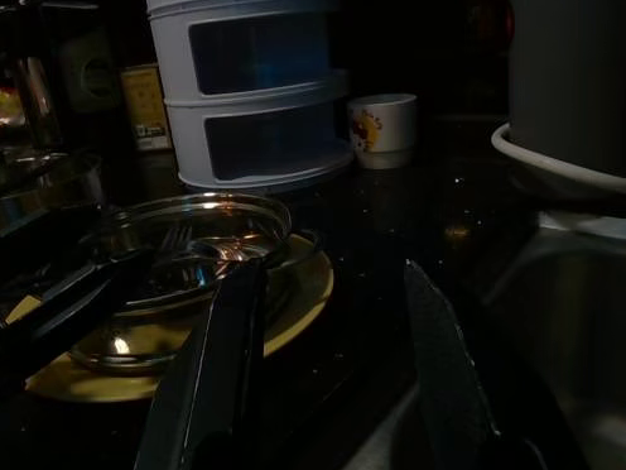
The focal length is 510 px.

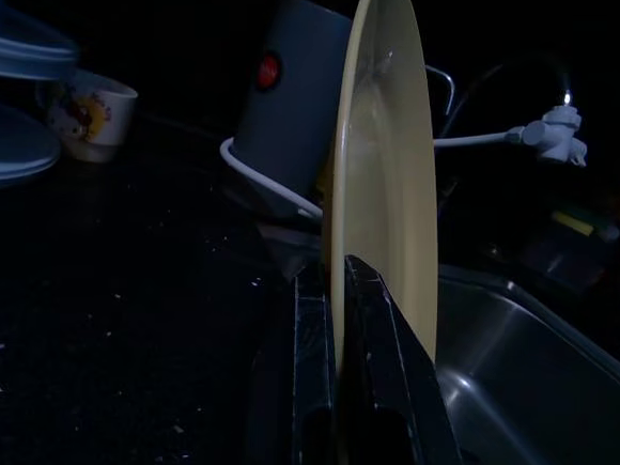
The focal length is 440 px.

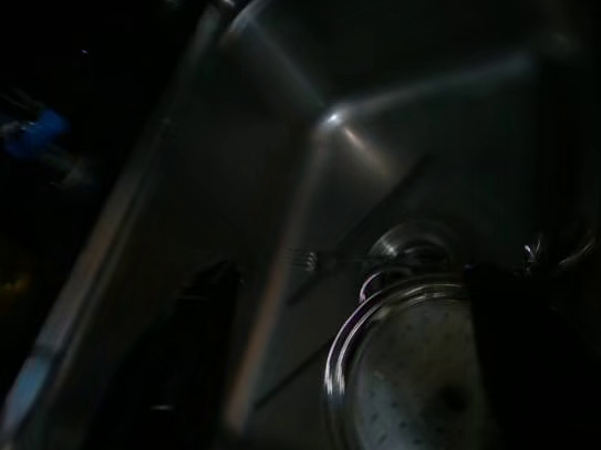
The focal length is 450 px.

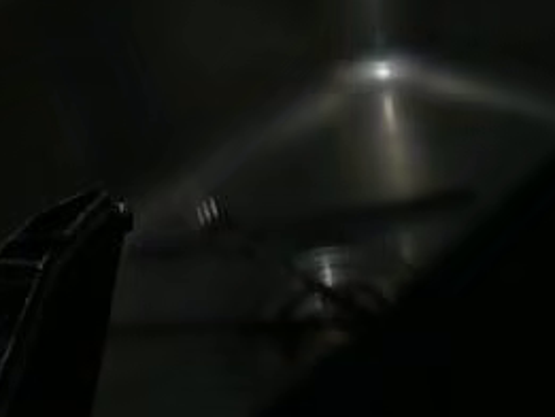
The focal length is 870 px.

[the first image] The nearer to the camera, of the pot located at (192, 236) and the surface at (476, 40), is the pot located at (192, 236).
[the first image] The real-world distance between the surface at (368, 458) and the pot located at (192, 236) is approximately 19.7 cm.
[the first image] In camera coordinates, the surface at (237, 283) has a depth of 9.9 cm.
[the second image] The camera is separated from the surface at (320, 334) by 7.6 cm.
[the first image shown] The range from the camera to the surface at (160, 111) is 85.4 cm.
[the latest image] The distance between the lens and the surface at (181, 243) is 58.2 cm.
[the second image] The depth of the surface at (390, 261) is 22.7 cm.
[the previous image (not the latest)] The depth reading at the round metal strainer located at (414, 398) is 27.2 cm.
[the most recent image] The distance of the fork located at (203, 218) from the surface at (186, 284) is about 5.5 cm.
